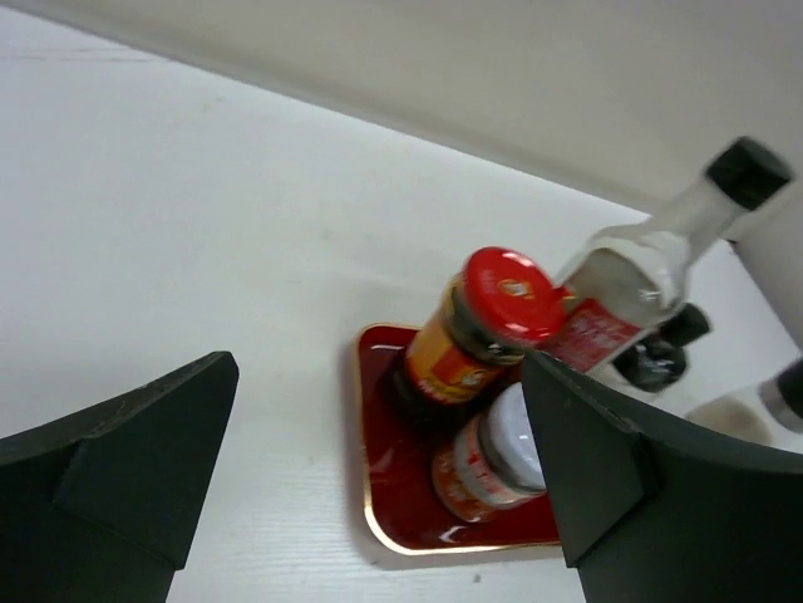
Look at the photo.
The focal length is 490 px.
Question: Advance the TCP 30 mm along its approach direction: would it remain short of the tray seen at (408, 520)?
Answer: no

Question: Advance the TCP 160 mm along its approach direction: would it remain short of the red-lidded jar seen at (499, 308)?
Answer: no

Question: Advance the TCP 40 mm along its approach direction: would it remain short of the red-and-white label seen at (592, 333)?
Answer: yes

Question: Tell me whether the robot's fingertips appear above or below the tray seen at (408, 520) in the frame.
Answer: above

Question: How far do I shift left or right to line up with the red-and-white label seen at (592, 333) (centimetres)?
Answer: right: 12.2 cm

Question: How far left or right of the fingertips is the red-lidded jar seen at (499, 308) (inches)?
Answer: right: 2.5 in

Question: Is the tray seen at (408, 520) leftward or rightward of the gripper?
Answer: right

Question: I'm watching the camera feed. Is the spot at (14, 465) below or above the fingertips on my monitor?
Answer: below

